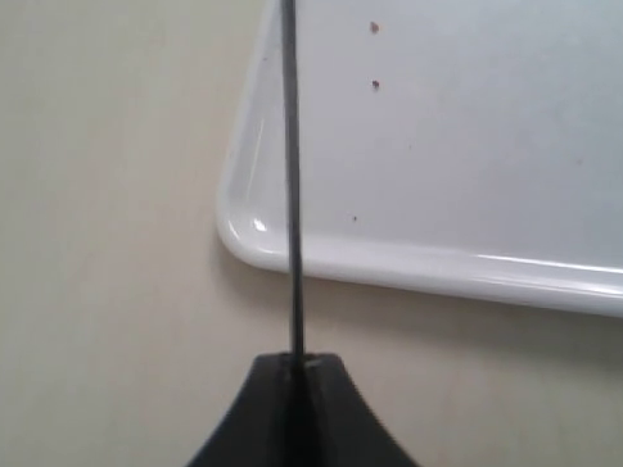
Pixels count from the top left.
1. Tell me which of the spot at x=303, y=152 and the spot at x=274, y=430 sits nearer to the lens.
spot at x=274, y=430
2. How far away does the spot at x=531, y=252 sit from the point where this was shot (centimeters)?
22.3
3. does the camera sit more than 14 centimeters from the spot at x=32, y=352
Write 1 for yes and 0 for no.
1
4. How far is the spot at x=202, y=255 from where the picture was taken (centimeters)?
27.4
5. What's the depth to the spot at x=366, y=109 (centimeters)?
26.5
